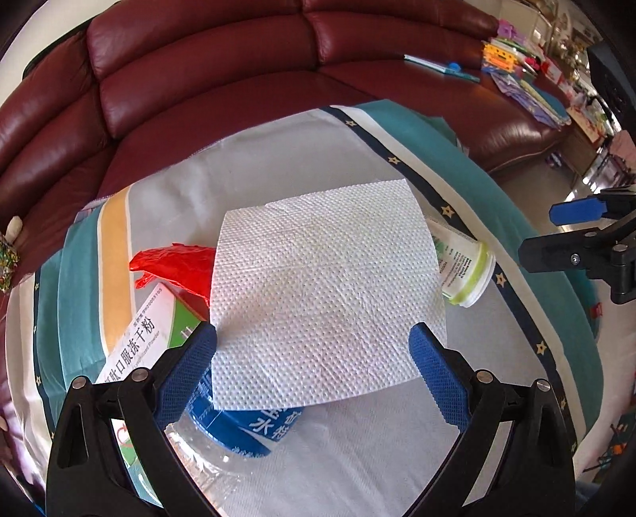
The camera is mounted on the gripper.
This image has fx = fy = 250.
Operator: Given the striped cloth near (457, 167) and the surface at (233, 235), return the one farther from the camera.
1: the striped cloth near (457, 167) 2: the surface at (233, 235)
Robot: 1: the striped cloth near (457, 167)
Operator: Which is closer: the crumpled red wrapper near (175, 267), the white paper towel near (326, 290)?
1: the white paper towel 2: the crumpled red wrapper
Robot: 1: the white paper towel
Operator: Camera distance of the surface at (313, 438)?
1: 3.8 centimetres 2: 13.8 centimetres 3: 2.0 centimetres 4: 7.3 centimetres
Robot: 2: 13.8 centimetres
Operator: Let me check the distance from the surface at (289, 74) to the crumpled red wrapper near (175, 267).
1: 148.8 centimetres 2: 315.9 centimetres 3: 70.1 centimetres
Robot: 3: 70.1 centimetres
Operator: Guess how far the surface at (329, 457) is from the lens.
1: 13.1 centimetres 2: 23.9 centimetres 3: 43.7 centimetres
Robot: 1: 13.1 centimetres
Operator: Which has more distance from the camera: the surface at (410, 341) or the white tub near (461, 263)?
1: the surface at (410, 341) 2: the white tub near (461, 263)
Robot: 2: the white tub near (461, 263)
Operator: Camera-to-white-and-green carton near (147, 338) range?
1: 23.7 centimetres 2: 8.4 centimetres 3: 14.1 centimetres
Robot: 3: 14.1 centimetres
